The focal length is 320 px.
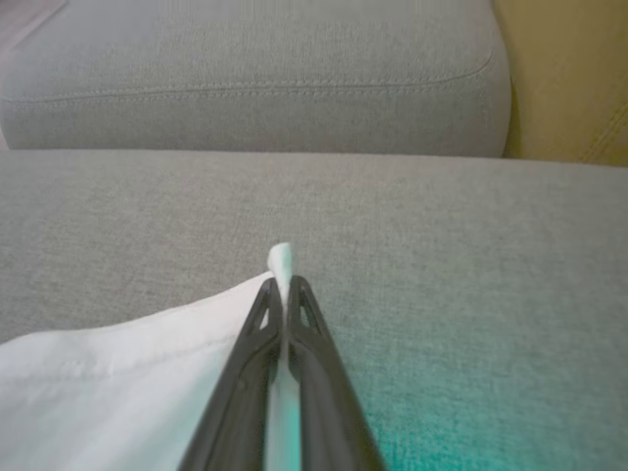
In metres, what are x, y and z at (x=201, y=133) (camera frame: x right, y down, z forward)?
(-0.108, -0.099, 0.308)

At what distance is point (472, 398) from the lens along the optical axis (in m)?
0.093

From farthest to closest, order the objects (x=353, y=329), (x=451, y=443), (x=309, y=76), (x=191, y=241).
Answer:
(x=309, y=76)
(x=191, y=241)
(x=353, y=329)
(x=451, y=443)

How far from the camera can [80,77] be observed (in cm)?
31.8

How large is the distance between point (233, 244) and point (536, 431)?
11.7cm

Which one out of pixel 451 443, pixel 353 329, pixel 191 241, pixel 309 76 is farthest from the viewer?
pixel 309 76

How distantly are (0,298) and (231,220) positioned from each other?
10.7cm

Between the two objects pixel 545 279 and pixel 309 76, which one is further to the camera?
pixel 309 76

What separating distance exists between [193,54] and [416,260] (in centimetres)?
29.6

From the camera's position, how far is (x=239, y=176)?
164mm

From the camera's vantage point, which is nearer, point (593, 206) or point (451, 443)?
point (451, 443)

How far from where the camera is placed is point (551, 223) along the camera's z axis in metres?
0.136

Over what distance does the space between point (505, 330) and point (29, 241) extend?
208 millimetres

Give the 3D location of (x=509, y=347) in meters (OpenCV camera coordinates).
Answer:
(0.060, 0.035, 0.103)

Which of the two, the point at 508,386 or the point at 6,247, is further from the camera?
the point at 6,247

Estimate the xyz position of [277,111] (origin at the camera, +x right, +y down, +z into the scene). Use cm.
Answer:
(-3.3, -11.0, 29.3)

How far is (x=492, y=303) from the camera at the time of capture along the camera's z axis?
0.112 metres

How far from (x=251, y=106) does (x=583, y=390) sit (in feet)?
0.947

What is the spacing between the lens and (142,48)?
1.042ft

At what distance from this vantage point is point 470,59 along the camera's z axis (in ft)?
0.929

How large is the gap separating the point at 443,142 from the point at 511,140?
76mm

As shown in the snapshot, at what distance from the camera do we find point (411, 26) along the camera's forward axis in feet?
0.961

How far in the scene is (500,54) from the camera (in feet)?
0.952
